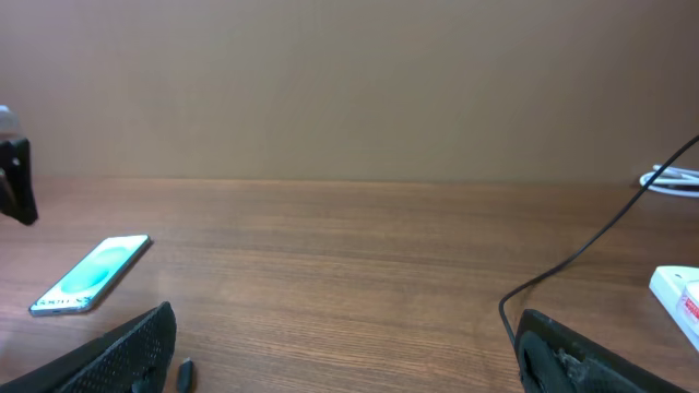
[INFO] pixel 261,81 distance from viewpoint (inches): 23.5
[INFO] farther one between pixel 490,55 and pixel 172,370: pixel 490,55
[INFO] Euclidean pixel 261,81–pixel 172,370 (inches): 17.8
[INFO] larger camera distance pixel 364,183 or pixel 592,287: pixel 364,183
[INFO] pixel 300,255 depth estimate (inches): 17.5
[INFO] viewer distance to pixel 686,137 (inches): 19.7
[INFO] real distance pixel 300,255 to pixel 592,287 (inches): 12.5
